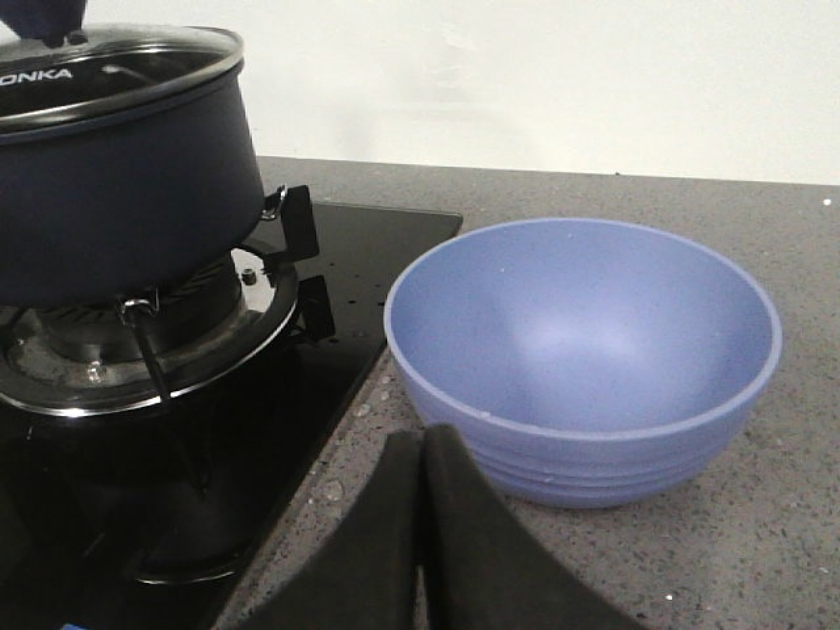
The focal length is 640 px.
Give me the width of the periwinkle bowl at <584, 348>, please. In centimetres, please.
12.9 centimetres.
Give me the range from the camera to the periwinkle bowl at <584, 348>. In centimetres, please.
32.1 centimetres.
